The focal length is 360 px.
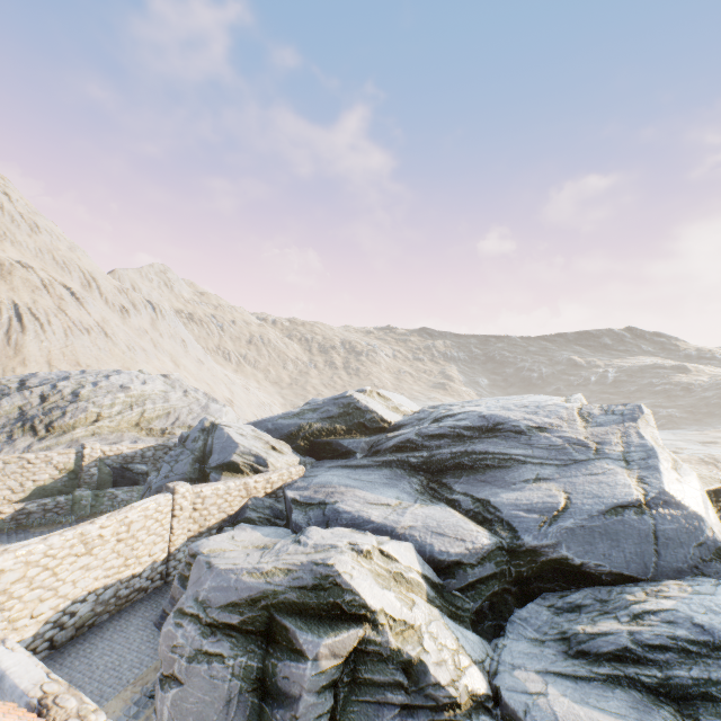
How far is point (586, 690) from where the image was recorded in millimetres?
6926

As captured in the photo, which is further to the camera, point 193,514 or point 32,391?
point 32,391

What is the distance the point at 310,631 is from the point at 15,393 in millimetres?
26981

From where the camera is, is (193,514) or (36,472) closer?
(193,514)

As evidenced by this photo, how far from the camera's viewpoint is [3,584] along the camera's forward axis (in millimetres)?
8117

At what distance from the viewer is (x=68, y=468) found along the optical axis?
57.6ft

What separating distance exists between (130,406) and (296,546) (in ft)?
71.7

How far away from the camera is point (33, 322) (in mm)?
47219

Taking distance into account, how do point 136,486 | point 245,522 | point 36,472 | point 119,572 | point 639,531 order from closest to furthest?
1. point 639,531
2. point 119,572
3. point 245,522
4. point 36,472
5. point 136,486

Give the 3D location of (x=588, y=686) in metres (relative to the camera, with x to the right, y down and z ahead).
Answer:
(4.42, 6.33, 6.99)

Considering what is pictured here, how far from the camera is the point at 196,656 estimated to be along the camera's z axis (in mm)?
7082

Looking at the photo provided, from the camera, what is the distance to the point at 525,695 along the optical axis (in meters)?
6.95

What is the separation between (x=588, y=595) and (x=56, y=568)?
44.5ft

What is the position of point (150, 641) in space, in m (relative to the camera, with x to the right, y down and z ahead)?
(-5.70, 7.63, 9.78)

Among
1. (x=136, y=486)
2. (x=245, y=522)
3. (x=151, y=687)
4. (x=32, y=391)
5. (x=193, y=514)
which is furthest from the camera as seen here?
(x=32, y=391)

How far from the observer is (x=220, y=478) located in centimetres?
1552

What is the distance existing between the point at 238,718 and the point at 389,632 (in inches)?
124

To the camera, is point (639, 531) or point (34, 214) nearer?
point (639, 531)

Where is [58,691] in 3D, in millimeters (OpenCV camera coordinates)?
(-4113, 4496, 4902)

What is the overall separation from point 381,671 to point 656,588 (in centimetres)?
705

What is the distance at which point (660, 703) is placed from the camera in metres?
6.47

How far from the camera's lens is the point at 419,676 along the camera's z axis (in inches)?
281

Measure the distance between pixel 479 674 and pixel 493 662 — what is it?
0.62m
